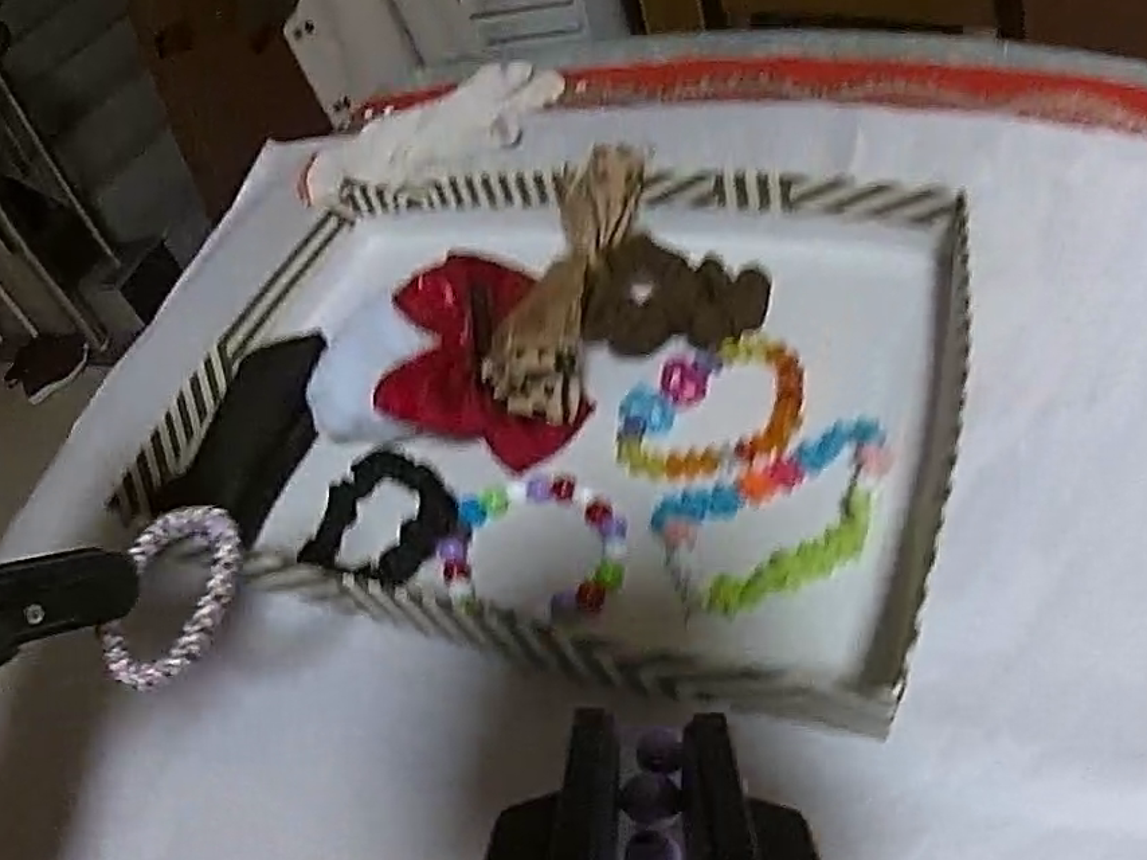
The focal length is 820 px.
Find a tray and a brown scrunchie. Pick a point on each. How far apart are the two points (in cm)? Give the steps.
Tray: at (870, 262), depth ≈ 33.9 cm
Brown scrunchie: at (646, 293), depth ≈ 33.9 cm
Offset across the image ≈ 10.0 cm
Depth offset = 33.9 - 33.9 = 0.0 cm
Distance = sqrt(offset across the image^2 + depth offset^2) = sqrt(10.0^2 + 0.0^2) = 10.0 cm
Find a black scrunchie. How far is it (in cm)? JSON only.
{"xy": [378, 469], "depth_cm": 31.9}
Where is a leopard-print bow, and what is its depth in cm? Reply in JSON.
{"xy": [535, 359], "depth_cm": 29.8}
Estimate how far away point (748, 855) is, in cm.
8.9
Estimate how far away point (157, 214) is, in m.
2.052
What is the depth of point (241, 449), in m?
0.312
